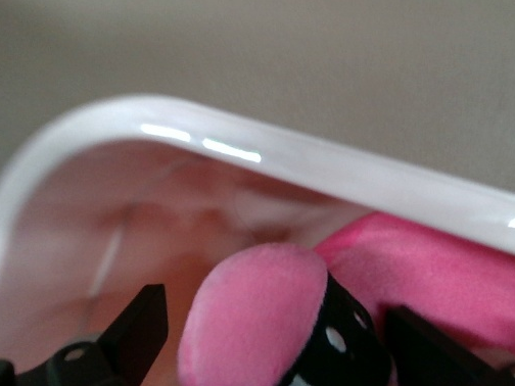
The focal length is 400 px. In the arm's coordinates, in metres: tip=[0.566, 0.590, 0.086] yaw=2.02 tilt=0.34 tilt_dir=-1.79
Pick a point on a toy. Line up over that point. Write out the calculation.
Toy: pixel (254, 307)
Going straight down, the gripper lands at: (282, 290)
Gap right in the image ≈ 0.006 m, ignoring height (the point only appears left of the landing spot because of the viewpoint)
Gap up in the image ≈ 0.006 m, ignoring height (the point only appears below the landing spot because of the viewpoint)
Image right, in the arm's axes = (cos(yaw), sin(yaw)) = (cos(2.02), sin(2.02)) = (-0.434, 0.901)
Image up, in the arm's axes = (-sin(yaw), cos(yaw)) = (-0.901, -0.434)
Move = gap right × image right + gap up × image up = 0.006 × (-0.434, 0.901) + 0.006 × (-0.901, -0.434) = (-0.008, 0.003) m
Target = tip + move = (0.566, 0.590) + (-0.008, 0.003) = (0.558, 0.593) m
Distance to move = √((-0.008)² + 0.003²) = 0.009 m
Already lined up (within 0.02 m)? 0.009 < 0.02, so yes
